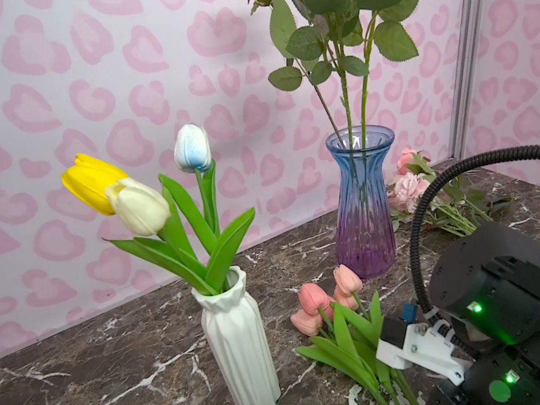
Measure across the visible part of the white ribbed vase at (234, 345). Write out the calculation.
Physical size: about 5.6 cm
Edge pixels: (212, 354), (265, 334)
Size in the image = sqrt((265 - 212)^2 + (354 - 334)^2) = 57 px
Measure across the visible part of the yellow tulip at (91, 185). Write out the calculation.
Physical size: about 3.1 cm
Edge pixels: (84, 203), (102, 161)
Size in the image = sqrt((102 - 84)^2 + (203 - 161)^2) = 46 px
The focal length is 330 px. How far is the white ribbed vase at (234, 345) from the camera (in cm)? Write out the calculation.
Distance from the camera = focal length * physical size / size in the image = 330 * 5.6 / 57 = 32.4 cm
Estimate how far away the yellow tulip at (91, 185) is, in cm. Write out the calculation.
Distance from the camera = focal length * physical size / size in the image = 330 * 3.1 / 46 = 22.2 cm
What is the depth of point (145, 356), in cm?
50.2
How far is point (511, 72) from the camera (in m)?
0.76
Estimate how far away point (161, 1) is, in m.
0.50
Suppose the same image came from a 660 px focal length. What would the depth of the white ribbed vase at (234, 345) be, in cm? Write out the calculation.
Distance from the camera = focal length * physical size / size in the image = 660 * 5.6 / 57 = 64.8 cm
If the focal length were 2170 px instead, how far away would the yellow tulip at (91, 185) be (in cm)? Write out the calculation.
Distance from the camera = focal length * physical size / size in the image = 2170 * 3.1 / 46 = 146.2 cm
